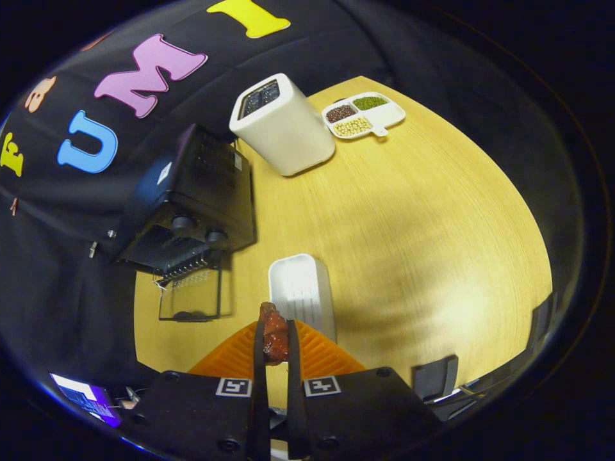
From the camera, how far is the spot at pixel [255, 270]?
about 0.352 meters
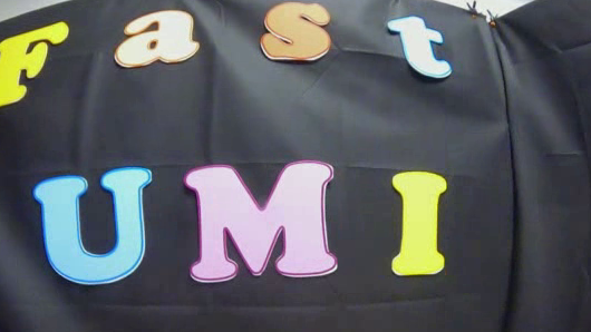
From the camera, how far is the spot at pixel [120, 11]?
about 0.947 meters
